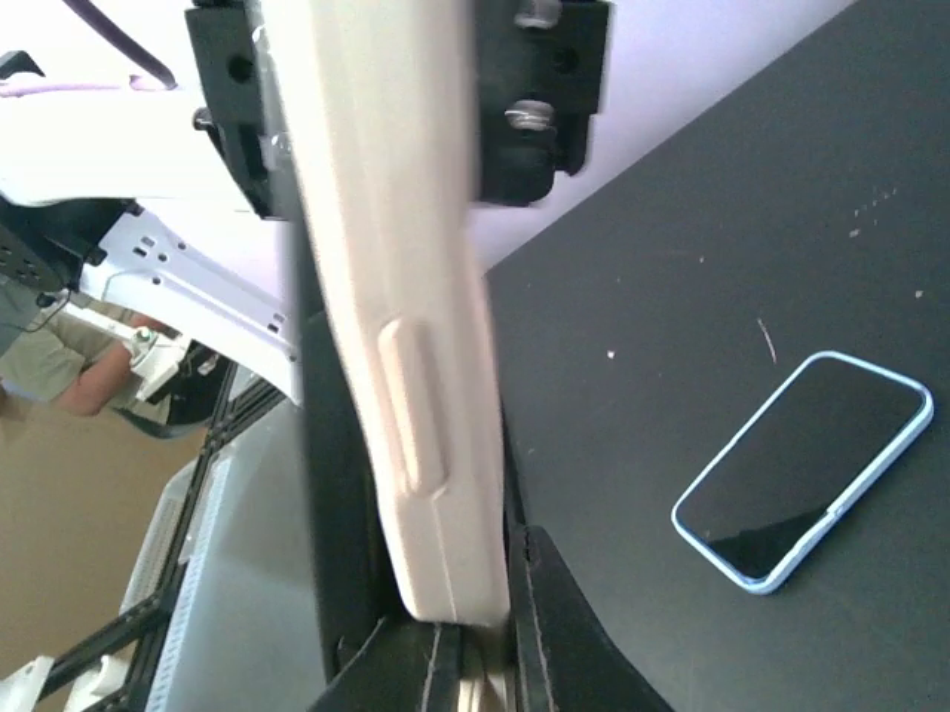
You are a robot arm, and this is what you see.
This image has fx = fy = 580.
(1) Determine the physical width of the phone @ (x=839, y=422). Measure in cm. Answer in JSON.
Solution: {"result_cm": 7.9}
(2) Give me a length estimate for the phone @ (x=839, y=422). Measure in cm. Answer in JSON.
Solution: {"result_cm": 15.5}
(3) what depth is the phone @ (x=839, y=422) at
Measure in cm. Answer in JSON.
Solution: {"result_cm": 34.0}
